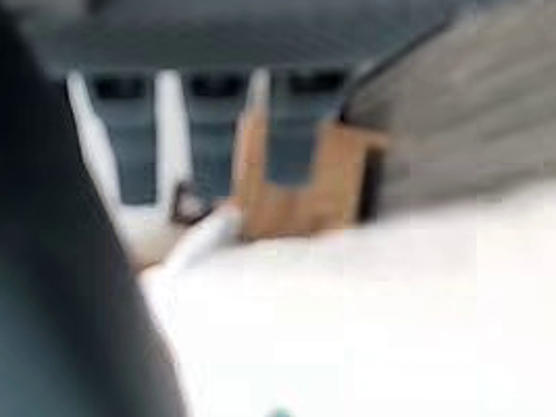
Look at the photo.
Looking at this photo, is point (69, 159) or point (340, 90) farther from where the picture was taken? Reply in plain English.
My answer is point (340, 90).
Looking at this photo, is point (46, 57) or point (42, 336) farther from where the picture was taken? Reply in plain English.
My answer is point (46, 57).
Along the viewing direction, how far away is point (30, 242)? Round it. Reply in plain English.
0.06m, roughly.
